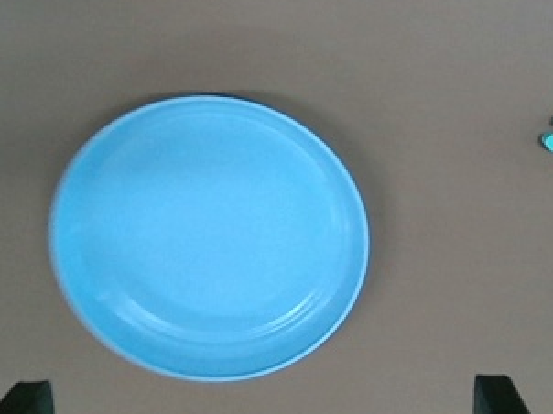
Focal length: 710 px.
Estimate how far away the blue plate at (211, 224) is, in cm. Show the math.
Actual size ≈ 19.7 cm
Opposite edges: (50, 238), (367, 238)
Size in the image = 367 − 50 = 317 px
Depth = focal length × actual size / size in the image = 710 × 19.7 / 317 = 44.1 cm
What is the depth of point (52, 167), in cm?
45.2
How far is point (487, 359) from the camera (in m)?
0.503
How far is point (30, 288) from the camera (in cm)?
47.7
